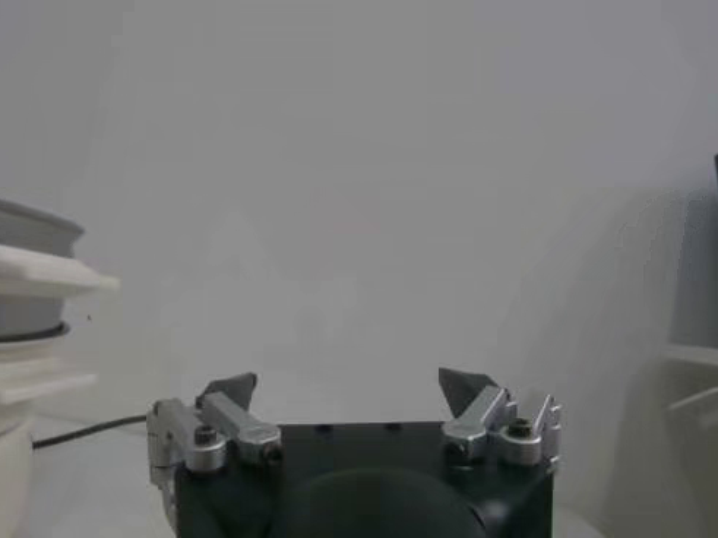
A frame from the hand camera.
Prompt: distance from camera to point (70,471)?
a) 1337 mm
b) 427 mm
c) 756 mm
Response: b)

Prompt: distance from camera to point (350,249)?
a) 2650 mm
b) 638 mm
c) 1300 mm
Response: b)

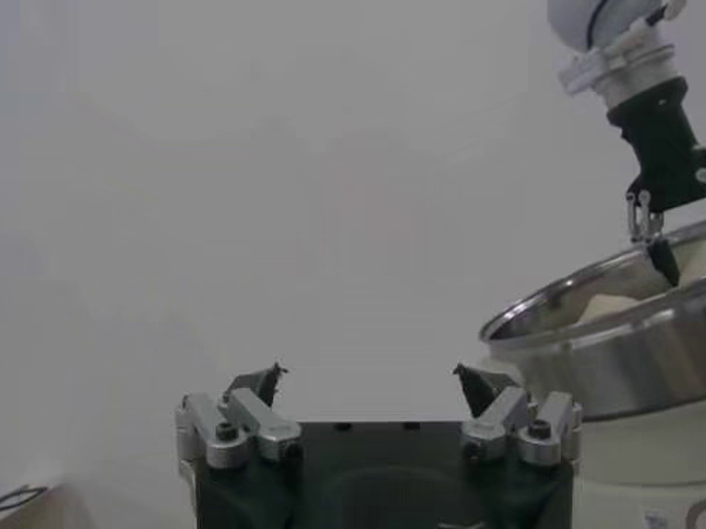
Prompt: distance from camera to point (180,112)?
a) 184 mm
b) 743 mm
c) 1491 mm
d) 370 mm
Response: b)

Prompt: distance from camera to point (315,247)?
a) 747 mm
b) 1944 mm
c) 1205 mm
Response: a)

